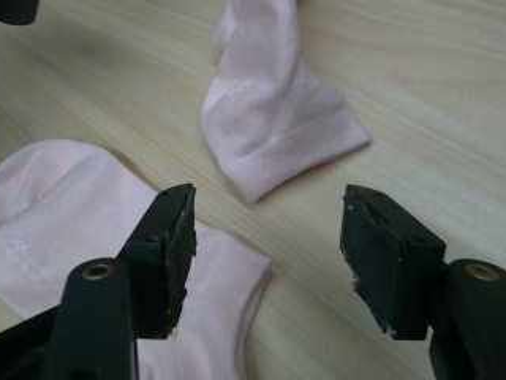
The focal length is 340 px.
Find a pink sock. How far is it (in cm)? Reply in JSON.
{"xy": [280, 125], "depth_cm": 15.9}
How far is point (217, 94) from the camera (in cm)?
18.1
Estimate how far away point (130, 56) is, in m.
0.217
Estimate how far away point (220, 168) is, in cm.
17.3
